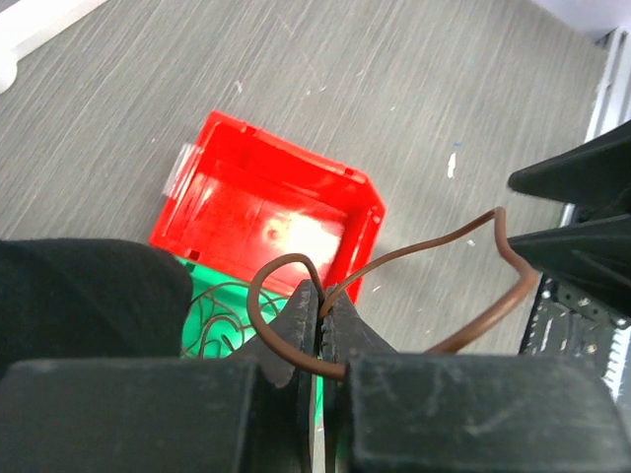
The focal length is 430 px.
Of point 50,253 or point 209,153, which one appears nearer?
point 50,253

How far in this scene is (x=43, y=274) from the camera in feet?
0.355

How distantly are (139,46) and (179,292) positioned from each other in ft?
0.965

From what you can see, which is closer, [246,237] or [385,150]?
[246,237]

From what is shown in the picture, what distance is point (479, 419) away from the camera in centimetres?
3.1

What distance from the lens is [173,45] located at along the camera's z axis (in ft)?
1.399

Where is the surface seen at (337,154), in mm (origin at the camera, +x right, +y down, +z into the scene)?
(24, -86, 448)

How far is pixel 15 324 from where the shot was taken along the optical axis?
0.095 m

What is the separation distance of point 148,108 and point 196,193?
0.315ft

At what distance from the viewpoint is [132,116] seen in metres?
0.404

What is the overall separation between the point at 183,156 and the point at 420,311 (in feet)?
0.899

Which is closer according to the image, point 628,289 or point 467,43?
point 628,289

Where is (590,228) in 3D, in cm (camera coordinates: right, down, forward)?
(14.2, -0.4, 21.6)

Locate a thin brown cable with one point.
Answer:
[491, 313]

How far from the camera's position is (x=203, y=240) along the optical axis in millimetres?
395

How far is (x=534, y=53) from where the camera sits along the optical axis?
1.783 feet

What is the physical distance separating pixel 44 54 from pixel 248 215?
0.779 feet

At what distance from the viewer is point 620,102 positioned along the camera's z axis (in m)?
0.559
